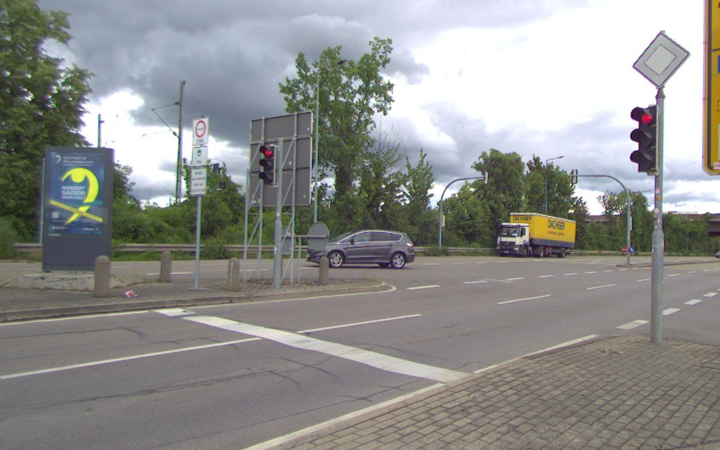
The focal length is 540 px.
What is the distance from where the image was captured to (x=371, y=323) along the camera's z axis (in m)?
8.66

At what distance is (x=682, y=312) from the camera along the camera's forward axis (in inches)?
437

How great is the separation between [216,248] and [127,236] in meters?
3.82

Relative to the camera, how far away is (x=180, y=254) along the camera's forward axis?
25.5 meters

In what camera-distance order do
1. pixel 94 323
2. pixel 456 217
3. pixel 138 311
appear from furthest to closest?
1. pixel 456 217
2. pixel 138 311
3. pixel 94 323

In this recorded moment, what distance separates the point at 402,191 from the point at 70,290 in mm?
35242

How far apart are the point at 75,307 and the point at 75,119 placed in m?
16.3

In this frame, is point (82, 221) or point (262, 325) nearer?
point (262, 325)

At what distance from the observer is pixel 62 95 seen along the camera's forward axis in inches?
933

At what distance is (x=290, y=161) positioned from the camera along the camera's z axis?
1444 cm

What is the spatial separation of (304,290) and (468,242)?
36867mm

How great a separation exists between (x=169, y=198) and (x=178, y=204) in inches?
49.1

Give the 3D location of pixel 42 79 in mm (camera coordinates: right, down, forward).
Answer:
(-11739, -5212, 21778)

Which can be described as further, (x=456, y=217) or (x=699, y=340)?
(x=456, y=217)

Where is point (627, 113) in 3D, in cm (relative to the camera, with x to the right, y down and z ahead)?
(384, -155, 737)

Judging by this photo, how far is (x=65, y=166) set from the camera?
12.6 meters

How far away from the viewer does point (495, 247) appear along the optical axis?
160 ft

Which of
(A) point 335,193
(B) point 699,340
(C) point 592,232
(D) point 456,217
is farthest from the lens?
(C) point 592,232

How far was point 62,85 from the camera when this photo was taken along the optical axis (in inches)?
939

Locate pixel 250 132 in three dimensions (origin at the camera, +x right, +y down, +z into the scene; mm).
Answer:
(-3005, -2481, 15612)

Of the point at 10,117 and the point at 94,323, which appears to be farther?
the point at 10,117

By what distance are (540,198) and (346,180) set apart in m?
34.1

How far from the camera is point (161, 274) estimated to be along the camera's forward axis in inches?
546
